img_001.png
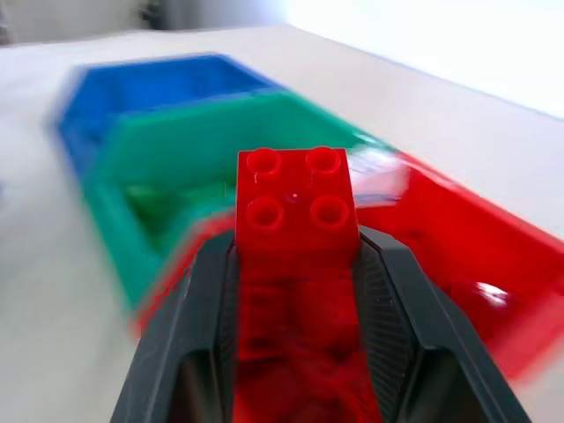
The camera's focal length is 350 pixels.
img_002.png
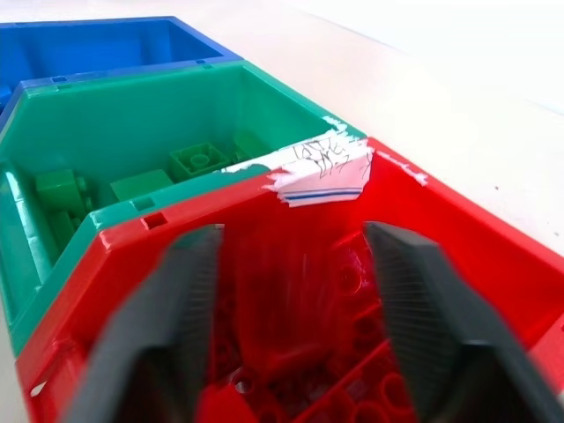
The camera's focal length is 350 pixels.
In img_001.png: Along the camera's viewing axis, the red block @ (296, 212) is 0.09 meters out.
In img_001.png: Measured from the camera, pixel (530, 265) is 0.18 meters away.
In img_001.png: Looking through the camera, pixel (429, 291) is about 0.07 meters away.
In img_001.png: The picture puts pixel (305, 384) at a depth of 0.14 meters.
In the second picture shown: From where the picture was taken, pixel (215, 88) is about 0.24 meters away.
